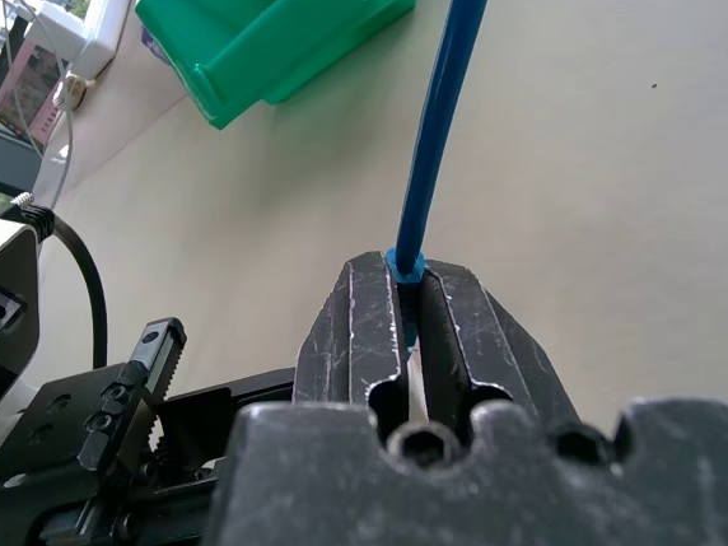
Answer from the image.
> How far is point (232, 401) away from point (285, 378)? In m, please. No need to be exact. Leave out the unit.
0.02
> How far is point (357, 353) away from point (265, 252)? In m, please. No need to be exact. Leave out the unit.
0.18
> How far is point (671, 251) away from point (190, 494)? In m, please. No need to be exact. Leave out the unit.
0.12
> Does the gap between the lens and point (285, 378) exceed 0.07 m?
yes
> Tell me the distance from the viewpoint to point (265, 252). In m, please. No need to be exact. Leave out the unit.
0.24
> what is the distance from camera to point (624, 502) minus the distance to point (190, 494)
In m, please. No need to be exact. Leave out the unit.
-0.08
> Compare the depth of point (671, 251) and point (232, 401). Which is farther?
point (232, 401)
